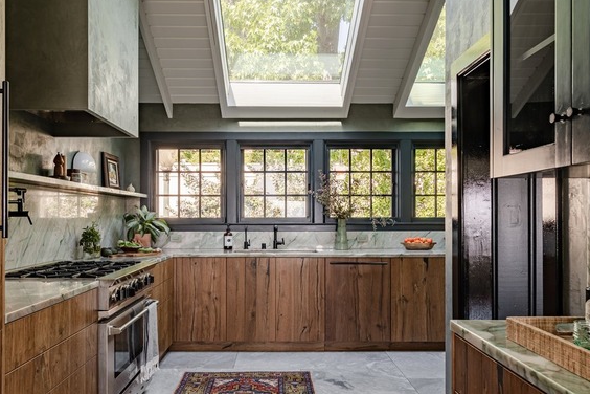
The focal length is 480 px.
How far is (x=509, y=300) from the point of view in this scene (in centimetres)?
236

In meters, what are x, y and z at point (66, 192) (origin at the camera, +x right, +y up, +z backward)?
(-1.71, 0.03, -3.52)

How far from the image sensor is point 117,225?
459 cm

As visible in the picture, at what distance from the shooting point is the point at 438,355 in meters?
4.27

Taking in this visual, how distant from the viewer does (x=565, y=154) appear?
48.5 inches

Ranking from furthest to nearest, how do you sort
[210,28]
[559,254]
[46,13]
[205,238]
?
[205,238], [210,28], [46,13], [559,254]

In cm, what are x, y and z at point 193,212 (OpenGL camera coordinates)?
(-109, -16, -506)

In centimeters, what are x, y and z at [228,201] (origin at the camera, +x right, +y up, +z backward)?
(-70, -5, -501)

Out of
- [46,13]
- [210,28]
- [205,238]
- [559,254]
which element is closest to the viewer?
[559,254]

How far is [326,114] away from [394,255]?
160 centimetres

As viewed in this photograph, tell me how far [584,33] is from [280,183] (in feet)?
13.3

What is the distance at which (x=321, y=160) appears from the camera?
509cm

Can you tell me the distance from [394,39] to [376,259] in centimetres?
195

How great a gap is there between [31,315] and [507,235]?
2.18 metres

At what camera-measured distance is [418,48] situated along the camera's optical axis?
170 inches

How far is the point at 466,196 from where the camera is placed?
8.84 feet

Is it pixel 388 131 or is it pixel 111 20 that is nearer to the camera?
pixel 111 20

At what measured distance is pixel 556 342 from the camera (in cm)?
120

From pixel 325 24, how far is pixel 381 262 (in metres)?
2.17

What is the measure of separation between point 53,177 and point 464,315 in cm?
279

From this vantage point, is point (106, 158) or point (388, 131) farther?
point (388, 131)

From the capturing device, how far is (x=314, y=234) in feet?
16.5
